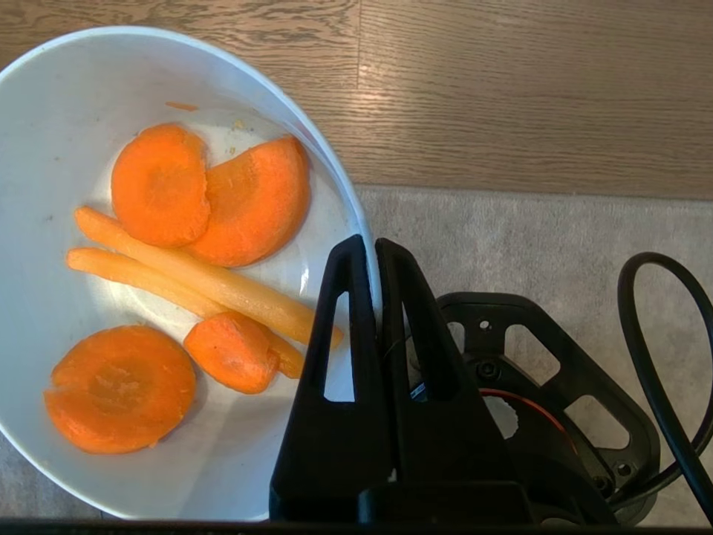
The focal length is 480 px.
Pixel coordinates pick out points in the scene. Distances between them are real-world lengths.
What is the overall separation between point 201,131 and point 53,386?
0.288 feet

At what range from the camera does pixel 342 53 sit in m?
0.720

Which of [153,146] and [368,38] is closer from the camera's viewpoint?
[153,146]

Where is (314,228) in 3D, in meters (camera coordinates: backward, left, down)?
(-0.147, 0.013, -0.012)

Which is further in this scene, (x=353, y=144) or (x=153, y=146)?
(x=353, y=144)

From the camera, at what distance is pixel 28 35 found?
2.382 ft

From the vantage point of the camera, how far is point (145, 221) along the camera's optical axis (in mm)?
141

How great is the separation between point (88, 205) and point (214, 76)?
68 mm

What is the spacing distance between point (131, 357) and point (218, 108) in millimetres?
80

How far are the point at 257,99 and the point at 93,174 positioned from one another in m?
0.064

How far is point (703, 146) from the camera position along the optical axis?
2.382ft

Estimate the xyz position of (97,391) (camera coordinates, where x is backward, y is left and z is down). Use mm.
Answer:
(-136, 76, 37)

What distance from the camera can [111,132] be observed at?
0.461ft

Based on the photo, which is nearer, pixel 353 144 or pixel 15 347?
pixel 15 347

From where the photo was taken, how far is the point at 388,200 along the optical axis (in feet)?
2.486

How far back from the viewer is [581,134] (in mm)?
730

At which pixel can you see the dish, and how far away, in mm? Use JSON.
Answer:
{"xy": [3, 259], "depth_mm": 134}

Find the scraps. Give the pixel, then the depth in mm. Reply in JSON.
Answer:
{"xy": [189, 268], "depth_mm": 145}

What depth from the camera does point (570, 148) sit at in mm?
734
